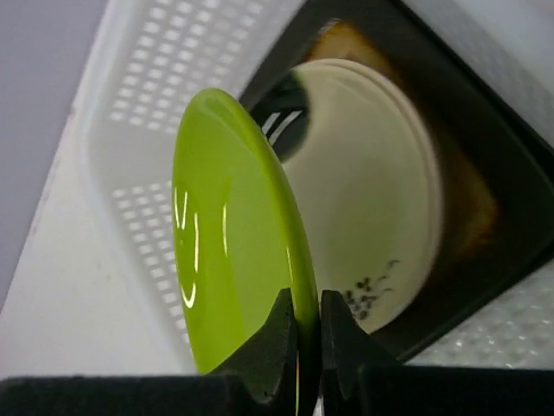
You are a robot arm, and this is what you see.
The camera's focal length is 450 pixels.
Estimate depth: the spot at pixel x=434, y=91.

About 21.8 centimetres.

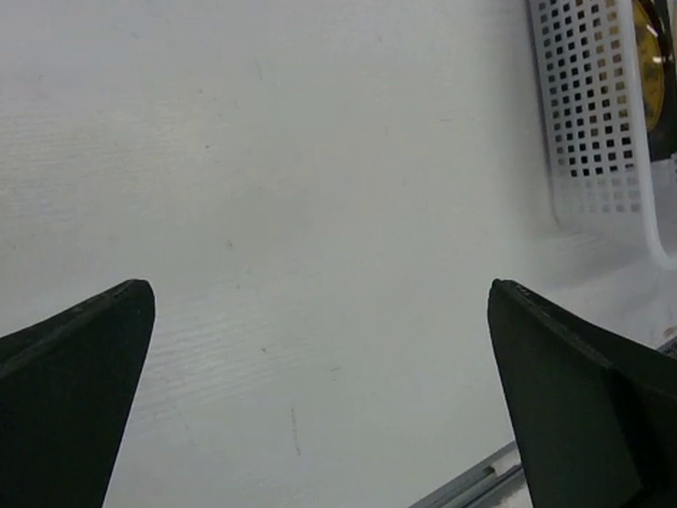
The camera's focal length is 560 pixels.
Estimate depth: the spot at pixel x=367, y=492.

About 38.0 centimetres.

